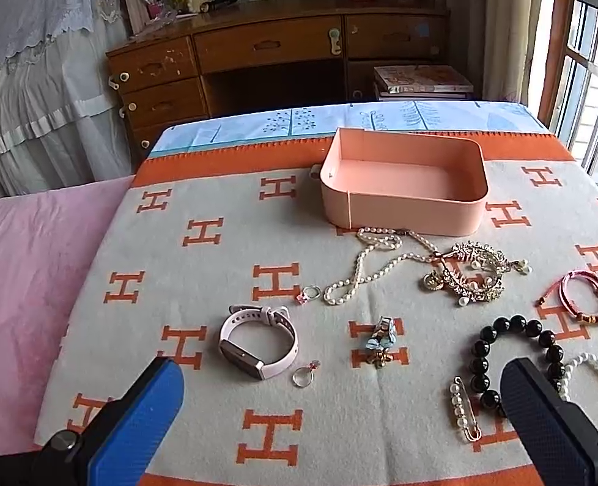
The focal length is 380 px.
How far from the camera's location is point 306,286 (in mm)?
345

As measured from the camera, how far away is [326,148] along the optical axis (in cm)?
50.8

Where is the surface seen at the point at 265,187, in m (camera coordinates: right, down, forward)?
(-0.042, -0.068, 0.461)

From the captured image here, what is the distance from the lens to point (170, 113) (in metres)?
1.272

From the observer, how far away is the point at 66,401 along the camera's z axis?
0.285 metres

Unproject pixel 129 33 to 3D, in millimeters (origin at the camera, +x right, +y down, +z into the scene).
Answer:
(-730, -872, 1288)

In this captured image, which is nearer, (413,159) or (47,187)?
(413,159)

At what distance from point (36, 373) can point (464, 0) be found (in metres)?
1.347

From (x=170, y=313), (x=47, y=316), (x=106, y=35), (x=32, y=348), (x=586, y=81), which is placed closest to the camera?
(x=170, y=313)

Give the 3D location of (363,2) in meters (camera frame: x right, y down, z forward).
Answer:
(0.194, -0.808, 1.062)

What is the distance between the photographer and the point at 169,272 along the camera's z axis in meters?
0.383

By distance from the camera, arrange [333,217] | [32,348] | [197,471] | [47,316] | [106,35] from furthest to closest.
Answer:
[106,35] > [47,316] > [32,348] > [333,217] > [197,471]

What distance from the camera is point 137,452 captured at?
0.257ft

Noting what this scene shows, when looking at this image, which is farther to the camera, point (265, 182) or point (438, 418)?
point (265, 182)

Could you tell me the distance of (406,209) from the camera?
0.354m

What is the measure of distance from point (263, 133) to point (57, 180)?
1.274 metres

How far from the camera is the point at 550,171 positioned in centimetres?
41.9

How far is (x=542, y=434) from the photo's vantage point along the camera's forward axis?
7.2 centimetres

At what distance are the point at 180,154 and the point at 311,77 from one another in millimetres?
1003

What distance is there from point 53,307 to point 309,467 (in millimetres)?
533

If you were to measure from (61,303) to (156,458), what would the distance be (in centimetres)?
42.8

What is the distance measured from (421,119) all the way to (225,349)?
456 mm

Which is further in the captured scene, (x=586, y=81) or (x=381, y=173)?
(x=586, y=81)
